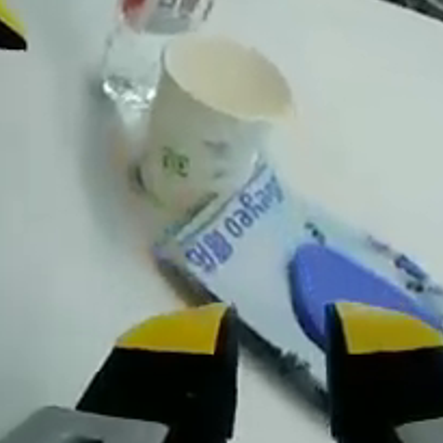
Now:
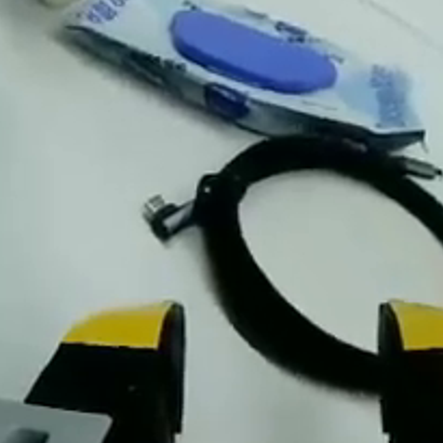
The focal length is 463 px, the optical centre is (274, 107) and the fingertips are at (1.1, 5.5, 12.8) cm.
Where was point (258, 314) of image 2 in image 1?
out of view
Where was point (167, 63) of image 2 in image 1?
[289, 357]
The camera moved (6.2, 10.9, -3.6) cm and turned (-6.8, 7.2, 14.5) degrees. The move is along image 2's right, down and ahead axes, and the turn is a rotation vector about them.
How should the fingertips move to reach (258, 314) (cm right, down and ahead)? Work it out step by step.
Match in image 1: out of view, so can't triangulate
Depth by eye ≈ 14.5 cm
Right of the camera ≈ -0.6 cm
Down from the camera ≈ 7.0 cm
Offset = (right, down, depth) - fingertips = (-0.6, 7.0, 14.5) - (1.1, 5.5, 12.8) = (-1.7, 1.5, 1.7) cm
Between the fingers? no
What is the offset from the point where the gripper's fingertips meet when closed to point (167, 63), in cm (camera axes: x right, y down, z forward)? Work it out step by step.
Match in image 1: (289, 357)
Lens distortion: too large to triangulate
Depth by eye ≈ 23.2 cm
Right of the camera = (x - centre x) * depth / focal length = (167 - 274) * 23.2 / 463 = -5.4 cm
Down from the camera = (y - centre y) * depth / focal length = (63 - 107) * 23.2 / 463 = -2.2 cm
Offset = (right, down, depth) - fingertips = (-5.4, -2.2, 23.2) - (1.1, 5.5, 12.8) = (-6.5, -7.7, 10.4) cm
Between the fingers? no
